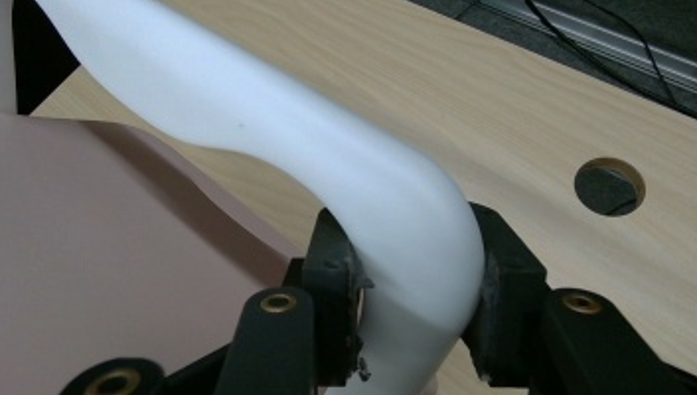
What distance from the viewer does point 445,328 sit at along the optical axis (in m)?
0.086

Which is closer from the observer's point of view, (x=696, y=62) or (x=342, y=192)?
(x=342, y=192)

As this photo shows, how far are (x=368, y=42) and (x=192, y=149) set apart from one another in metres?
0.204

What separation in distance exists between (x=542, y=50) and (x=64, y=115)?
107.4 centimetres

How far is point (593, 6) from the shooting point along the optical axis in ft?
3.693

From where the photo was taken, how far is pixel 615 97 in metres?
0.347

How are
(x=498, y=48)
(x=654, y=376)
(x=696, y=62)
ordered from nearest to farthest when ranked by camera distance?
(x=654, y=376)
(x=498, y=48)
(x=696, y=62)

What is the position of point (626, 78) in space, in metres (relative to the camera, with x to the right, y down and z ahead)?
(0.683, -0.292, 1.024)

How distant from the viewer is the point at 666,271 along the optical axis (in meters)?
0.286

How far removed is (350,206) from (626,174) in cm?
32.9

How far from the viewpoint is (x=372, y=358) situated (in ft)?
0.307

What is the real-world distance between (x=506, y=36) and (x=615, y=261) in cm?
101.1

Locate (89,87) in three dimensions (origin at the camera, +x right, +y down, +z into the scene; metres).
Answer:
(-0.295, -0.125, 0.503)

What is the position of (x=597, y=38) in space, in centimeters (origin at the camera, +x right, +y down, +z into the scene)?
(64.3, -41.0, 108.5)

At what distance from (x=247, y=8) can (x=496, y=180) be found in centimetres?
34.3

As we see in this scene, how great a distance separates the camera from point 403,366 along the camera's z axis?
9.2 centimetres

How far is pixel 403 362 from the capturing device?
0.092 meters

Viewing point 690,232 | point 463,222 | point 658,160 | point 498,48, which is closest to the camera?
point 463,222

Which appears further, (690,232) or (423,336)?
(690,232)

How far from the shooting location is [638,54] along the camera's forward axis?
40.98 inches

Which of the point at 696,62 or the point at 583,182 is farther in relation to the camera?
the point at 696,62

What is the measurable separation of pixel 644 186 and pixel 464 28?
0.703 feet

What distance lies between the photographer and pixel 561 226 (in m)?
0.316
